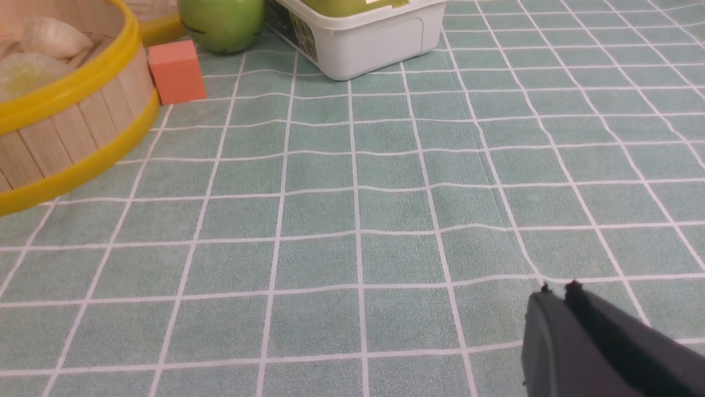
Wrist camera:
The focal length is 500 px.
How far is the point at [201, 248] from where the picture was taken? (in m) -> 0.292 m
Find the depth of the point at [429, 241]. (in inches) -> 11.5 in
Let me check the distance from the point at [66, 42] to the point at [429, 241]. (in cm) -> 33.7 cm
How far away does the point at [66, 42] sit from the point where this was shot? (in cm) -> 40.5 cm
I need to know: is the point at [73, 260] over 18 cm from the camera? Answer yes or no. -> Yes
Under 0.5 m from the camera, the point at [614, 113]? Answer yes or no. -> Yes
